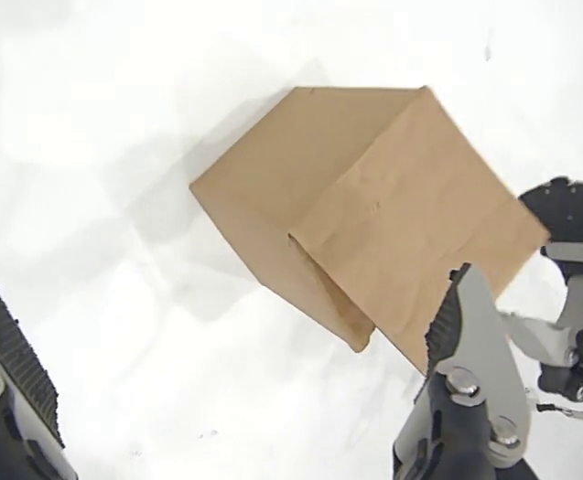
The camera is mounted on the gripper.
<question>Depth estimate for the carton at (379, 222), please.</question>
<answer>Around 16.3 cm.</answer>
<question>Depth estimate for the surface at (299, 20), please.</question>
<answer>Around 22.1 cm.</answer>
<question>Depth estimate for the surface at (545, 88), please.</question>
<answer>Around 37.8 cm.</answer>
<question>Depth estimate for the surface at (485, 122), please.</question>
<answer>Around 34.3 cm.</answer>
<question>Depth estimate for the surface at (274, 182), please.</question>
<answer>Around 17.5 cm.</answer>
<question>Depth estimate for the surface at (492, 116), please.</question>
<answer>Around 34.6 cm.</answer>
